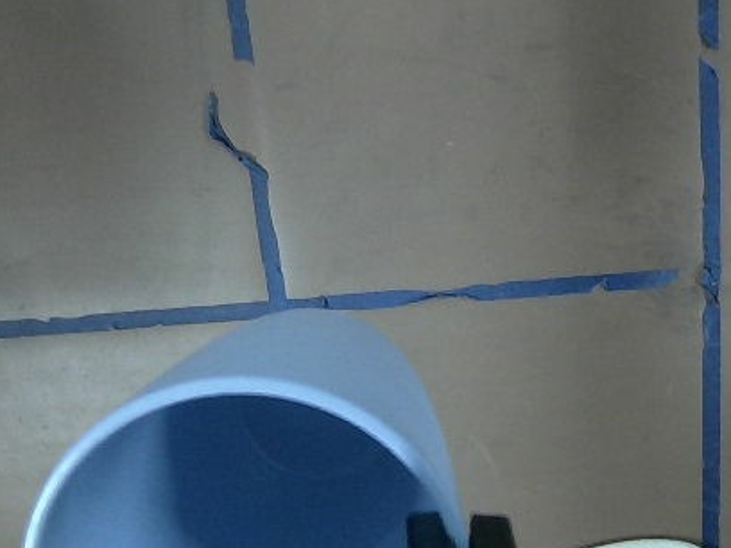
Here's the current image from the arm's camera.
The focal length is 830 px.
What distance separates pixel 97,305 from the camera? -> 47.3 cm
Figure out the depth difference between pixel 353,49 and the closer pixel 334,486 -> 18.4 cm
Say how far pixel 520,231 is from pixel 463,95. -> 7.9 cm
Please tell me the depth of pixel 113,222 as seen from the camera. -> 46.0 cm
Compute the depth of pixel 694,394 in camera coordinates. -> 45.7 cm
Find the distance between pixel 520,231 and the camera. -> 44.2 cm
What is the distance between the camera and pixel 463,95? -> 42.6 cm
